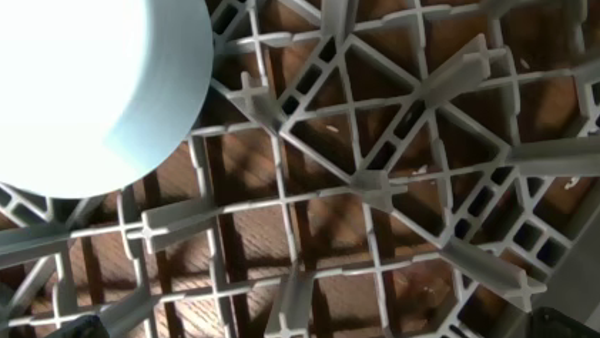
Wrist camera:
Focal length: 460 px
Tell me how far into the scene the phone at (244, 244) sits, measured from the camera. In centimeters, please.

not visible

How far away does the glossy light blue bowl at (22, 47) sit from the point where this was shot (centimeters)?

14.4 cm

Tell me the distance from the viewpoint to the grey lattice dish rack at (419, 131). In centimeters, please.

22.3 cm

